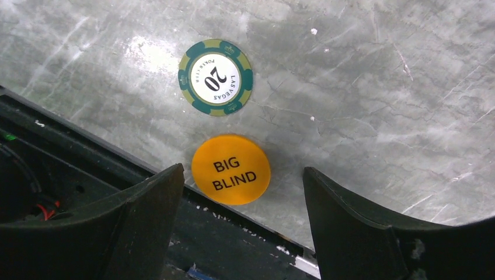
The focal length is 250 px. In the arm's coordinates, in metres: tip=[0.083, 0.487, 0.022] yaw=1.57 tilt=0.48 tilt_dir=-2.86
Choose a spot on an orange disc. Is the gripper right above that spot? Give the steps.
Orange disc: at (231, 164)
Going straight down, the gripper lands at: (243, 167)
Error right in the image: about -0.007 m
Error up in the image: about 0.001 m
Image right, in the arm's axes = (cos(yaw), sin(yaw)) = (cos(1.57), sin(1.57)) = (0.001, 1.000)
Image up, in the arm's axes = (-sin(yaw), cos(yaw)) = (-1.000, 0.001)
Move = error right * image right + error up * image up = -0.007 * (0.001, 1.000) + 0.001 * (-1.000, 0.001) = (-0.001, -0.007) m
New position = tip + move = (0.083, 0.487) + (-0.001, -0.007) = (0.082, 0.480) m
Distance to move = sqrt((-0.001)^2 + (-0.007)^2) = 0.007 m
Lined up (within 0.02 m)? 0.007 < 0.02, so yes
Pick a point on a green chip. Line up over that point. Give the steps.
Green chip: at (215, 71)
Going straight down, the gripper lands at: (243, 167)
Error right in the image: about -0.014 m
Error up in the image: about 0.056 m
Image right, in the arm's axes = (cos(yaw), sin(yaw)) = (cos(1.57), sin(1.57)) = (0.001, 1.000)
Image up, in the arm's axes = (-sin(yaw), cos(yaw)) = (-1.000, 0.001)
Move = error right * image right + error up * image up = -0.014 * (0.001, 1.000) + 0.056 * (-1.000, 0.001) = (-0.056, -0.014) m
New position = tip + move = (0.083, 0.487) + (-0.056, -0.014) = (0.027, 0.473) m
Distance to move = sqrt((-0.056)^2 + (-0.014)^2) = 0.058 m
Lined up before the move (within 0.02 m)? 0.058 >= 0.02, so no
